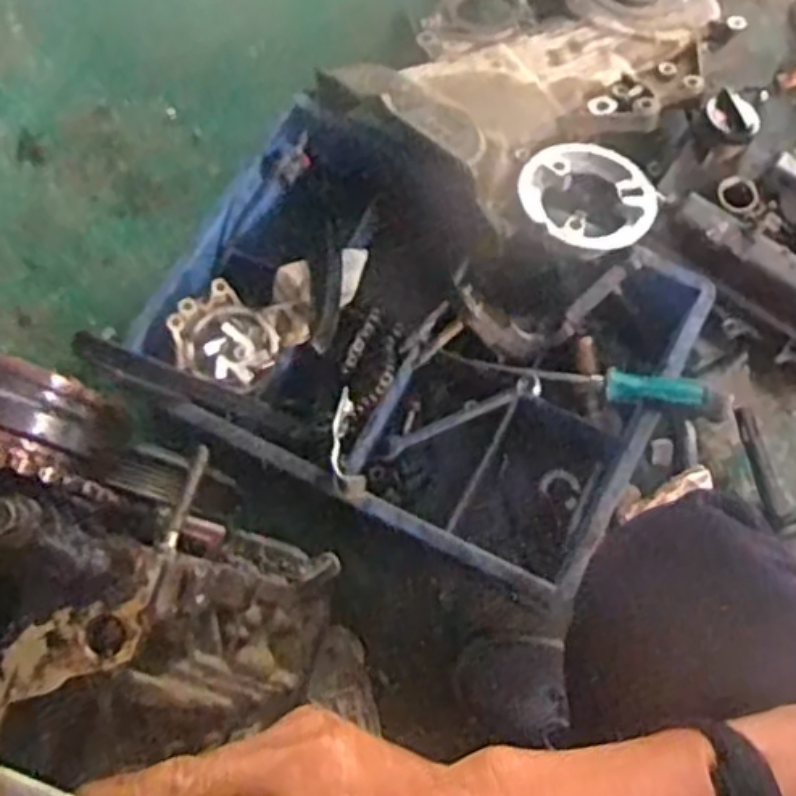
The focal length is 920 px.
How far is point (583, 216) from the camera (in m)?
0.822
